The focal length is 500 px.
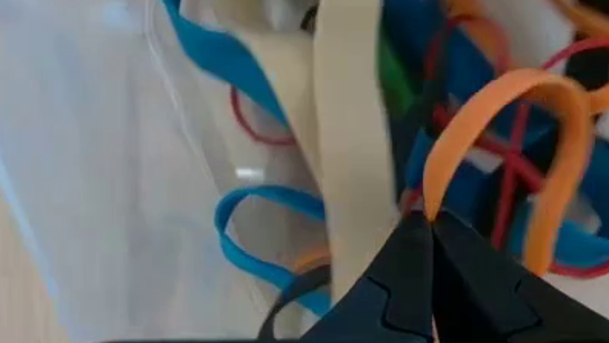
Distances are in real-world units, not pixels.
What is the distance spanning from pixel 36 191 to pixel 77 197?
0.037ft

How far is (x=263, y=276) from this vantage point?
153 mm

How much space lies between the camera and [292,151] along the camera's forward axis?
0.507 feet

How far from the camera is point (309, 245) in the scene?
157 mm

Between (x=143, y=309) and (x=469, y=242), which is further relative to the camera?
(x=143, y=309)

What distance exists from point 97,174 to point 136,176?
0.011 m

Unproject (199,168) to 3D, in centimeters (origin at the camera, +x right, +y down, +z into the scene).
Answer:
(-3.1, -0.1, 15.5)

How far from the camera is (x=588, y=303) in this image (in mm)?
162

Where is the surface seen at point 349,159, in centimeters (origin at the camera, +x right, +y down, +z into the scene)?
(1.1, -0.3, 11.7)

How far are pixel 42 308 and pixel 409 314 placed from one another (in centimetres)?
13.1

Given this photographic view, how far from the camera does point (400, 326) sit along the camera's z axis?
61 mm

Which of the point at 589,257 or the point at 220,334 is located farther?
the point at 220,334

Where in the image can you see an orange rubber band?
[528,103]

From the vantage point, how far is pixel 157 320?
0.524 ft

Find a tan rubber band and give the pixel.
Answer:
(342, 89)

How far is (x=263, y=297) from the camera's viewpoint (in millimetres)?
159

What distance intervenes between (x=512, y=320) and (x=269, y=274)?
100 millimetres

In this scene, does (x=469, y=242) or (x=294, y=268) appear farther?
(x=294, y=268)

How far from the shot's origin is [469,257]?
0.260 feet
